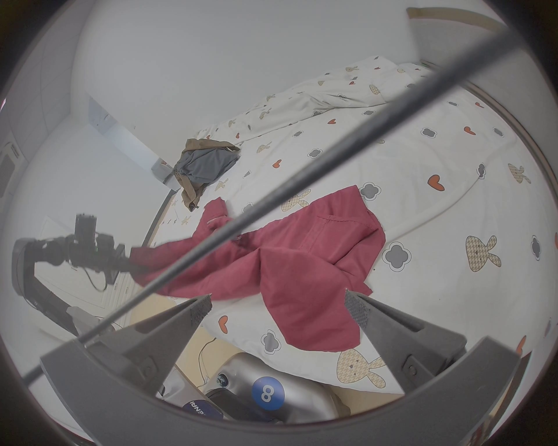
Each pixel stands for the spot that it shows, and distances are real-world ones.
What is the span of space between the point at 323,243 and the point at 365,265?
0.084 m

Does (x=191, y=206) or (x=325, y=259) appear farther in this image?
(x=191, y=206)

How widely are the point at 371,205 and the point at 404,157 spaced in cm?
16.1

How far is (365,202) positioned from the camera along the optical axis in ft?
0.914

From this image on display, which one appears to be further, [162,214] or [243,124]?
[162,214]

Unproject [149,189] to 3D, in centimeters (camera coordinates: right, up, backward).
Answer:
(-265.0, 67.8, -247.1)

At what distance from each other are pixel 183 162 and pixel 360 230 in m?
0.814

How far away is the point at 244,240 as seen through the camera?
38.5 centimetres

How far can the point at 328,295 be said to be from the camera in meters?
0.168

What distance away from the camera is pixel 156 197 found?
2601 mm

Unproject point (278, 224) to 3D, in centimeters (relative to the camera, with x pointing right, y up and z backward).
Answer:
(0.0, -0.4, -35.7)

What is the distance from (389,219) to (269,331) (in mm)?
307

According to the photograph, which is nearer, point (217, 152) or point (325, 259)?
point (325, 259)

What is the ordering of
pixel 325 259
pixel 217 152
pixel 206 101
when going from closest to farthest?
1. pixel 325 259
2. pixel 217 152
3. pixel 206 101

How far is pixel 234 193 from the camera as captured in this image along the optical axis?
0.556 metres

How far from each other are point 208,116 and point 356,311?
166.9cm

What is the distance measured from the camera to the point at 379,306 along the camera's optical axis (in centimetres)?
6.3

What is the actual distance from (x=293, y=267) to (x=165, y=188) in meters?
3.671

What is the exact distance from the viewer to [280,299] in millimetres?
168

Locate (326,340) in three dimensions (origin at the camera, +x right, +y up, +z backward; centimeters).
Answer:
(6.4, -15.7, -16.4)

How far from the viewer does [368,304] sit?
69mm

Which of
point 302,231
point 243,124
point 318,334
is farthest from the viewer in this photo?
point 243,124

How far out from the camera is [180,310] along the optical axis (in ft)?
0.213
